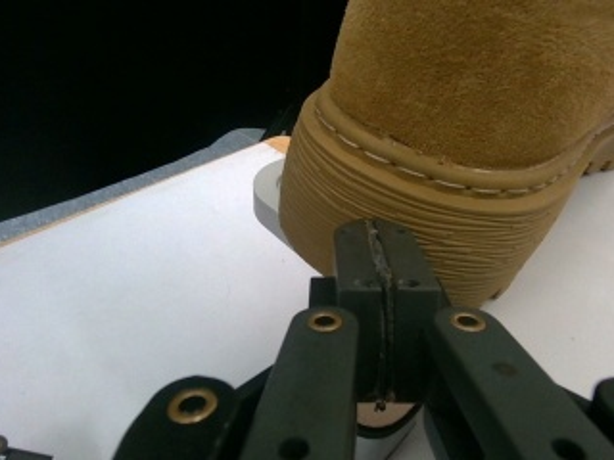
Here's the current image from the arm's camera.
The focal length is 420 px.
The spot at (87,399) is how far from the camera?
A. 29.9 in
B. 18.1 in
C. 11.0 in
C
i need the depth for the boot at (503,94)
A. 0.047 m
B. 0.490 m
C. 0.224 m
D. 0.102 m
D
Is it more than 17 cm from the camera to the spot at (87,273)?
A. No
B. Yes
B
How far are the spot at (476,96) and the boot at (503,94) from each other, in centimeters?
0.6 cm.
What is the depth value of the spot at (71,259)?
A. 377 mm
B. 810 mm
A
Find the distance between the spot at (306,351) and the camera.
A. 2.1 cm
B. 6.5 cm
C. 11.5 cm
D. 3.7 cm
B
